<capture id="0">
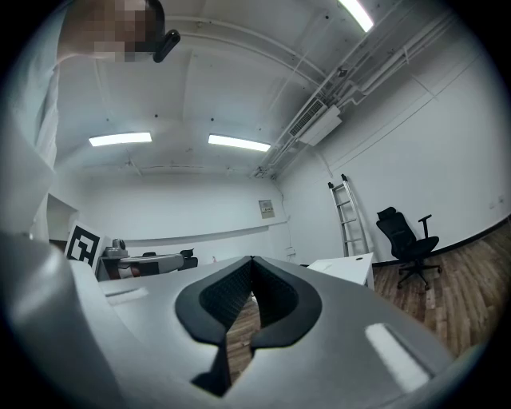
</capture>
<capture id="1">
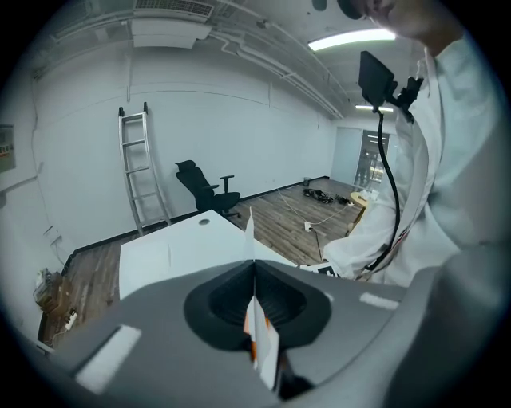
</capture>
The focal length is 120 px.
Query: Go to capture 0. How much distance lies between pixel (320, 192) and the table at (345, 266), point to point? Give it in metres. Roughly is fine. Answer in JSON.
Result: {"estimate_m": 2.0}
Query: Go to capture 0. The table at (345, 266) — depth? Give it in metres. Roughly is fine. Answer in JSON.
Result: {"estimate_m": 0.7}
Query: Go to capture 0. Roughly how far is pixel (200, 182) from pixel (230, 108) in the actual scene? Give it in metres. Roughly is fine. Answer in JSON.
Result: {"estimate_m": 1.8}
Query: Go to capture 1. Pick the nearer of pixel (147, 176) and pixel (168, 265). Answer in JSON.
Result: {"estimate": "pixel (168, 265)"}
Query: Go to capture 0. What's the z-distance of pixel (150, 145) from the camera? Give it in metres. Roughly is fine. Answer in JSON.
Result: {"estimate_m": 1.8}
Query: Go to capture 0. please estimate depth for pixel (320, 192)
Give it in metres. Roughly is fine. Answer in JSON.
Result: {"estimate_m": 2.5}
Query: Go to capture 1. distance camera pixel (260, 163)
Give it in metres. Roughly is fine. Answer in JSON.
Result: {"estimate_m": 2.5}
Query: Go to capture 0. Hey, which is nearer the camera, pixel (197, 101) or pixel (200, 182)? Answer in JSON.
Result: {"estimate": "pixel (197, 101)"}
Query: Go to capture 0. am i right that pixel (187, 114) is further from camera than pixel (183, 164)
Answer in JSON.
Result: {"estimate": false}
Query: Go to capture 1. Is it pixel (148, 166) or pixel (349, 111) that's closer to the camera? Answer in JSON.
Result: {"estimate": "pixel (148, 166)"}
